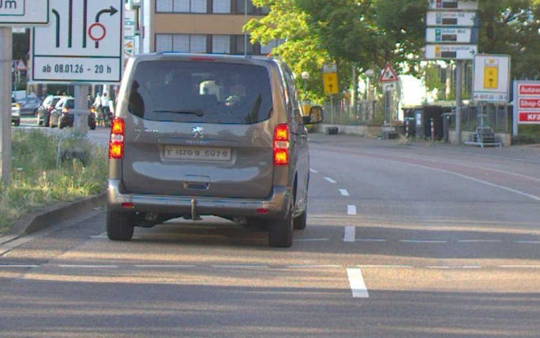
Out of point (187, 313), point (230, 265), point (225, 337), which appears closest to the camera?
point (225, 337)

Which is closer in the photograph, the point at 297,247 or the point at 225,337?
the point at 225,337

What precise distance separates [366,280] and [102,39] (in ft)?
57.6

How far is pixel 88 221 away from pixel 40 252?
16.1 ft

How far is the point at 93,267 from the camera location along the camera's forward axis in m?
20.2

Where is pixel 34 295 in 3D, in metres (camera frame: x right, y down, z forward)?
(-1.77, 0.94, 17.19)

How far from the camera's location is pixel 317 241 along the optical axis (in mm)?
25380

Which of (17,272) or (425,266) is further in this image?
(425,266)

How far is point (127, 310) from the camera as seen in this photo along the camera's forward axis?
16403 millimetres

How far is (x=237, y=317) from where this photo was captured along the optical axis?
1596 cm

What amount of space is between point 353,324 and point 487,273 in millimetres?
5529

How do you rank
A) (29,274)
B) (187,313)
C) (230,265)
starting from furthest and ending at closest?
(230,265), (29,274), (187,313)

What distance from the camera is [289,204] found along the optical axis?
2157cm

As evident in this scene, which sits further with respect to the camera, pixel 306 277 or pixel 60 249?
pixel 60 249

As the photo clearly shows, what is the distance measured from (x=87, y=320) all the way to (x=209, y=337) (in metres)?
1.20

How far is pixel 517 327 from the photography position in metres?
15.8

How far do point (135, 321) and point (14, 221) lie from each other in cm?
845

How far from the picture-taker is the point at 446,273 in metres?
21.3

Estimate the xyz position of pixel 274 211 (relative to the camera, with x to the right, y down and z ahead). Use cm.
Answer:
(5, 40, 2162)

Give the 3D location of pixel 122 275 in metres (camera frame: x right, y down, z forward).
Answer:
(-1.26, 0.90, 19.45)

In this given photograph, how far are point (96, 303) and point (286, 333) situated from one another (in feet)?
7.47

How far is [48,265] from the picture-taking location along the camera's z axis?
2017cm

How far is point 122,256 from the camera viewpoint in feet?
70.6
